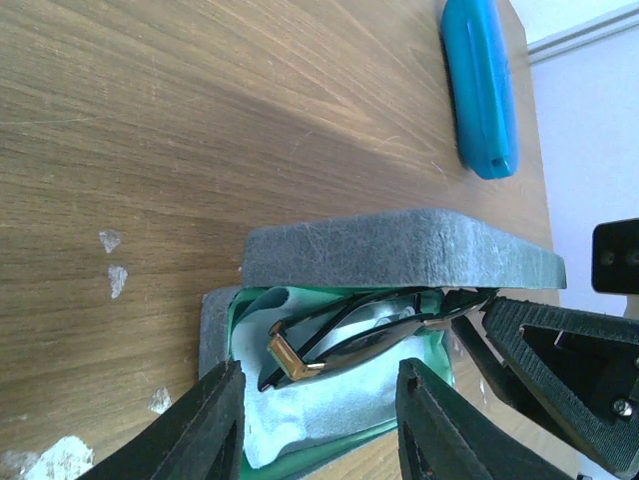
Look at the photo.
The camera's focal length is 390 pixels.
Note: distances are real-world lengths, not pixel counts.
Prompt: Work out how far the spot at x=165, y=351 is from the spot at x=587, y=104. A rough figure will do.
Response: 31 inches.

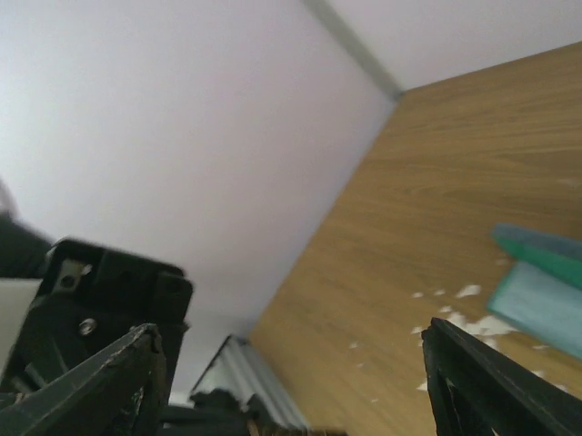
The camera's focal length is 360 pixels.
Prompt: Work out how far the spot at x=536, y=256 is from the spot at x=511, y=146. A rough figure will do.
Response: 10 inches.

